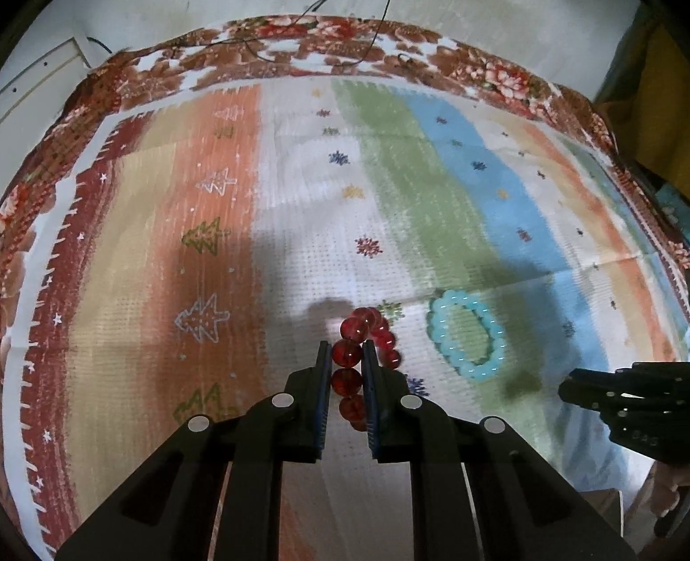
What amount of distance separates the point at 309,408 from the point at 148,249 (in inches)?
8.07

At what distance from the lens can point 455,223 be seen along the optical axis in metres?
0.248

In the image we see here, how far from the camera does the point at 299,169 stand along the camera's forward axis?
25.2cm

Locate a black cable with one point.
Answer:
(372, 40)

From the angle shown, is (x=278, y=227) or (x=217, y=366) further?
(x=278, y=227)

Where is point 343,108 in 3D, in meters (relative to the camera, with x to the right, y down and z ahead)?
(-0.002, -0.243, 0.330)

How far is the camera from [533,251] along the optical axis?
24.8cm

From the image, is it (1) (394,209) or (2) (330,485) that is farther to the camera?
(1) (394,209)

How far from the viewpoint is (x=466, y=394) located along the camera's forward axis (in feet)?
0.547

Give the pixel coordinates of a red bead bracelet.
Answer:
(346, 354)

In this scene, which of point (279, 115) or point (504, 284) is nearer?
point (504, 284)

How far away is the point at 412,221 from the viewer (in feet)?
0.787

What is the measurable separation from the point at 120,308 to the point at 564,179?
0.661m

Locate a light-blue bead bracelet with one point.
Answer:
(468, 335)

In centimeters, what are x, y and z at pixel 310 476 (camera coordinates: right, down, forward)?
(-2.0, 11.4, 12.9)

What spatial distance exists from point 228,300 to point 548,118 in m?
0.985

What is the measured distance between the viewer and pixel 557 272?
0.240m

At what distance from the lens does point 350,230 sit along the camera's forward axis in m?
0.223

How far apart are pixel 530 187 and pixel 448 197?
172 mm

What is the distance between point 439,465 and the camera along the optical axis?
47 mm
